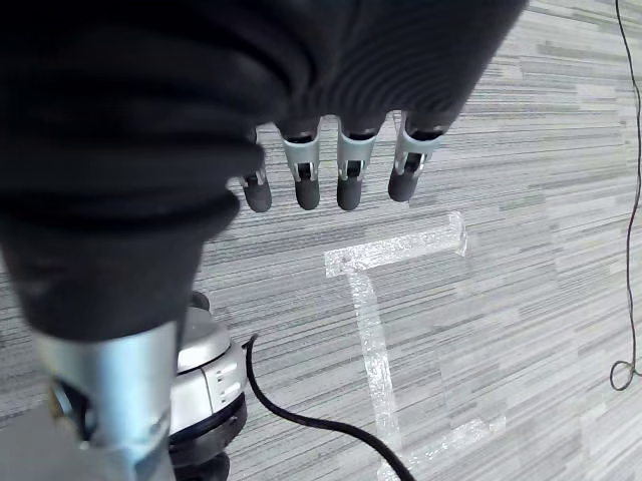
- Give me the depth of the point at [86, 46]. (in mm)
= 45
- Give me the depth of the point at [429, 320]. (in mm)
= 689
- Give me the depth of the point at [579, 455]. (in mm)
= 846
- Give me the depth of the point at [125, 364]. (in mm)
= 99
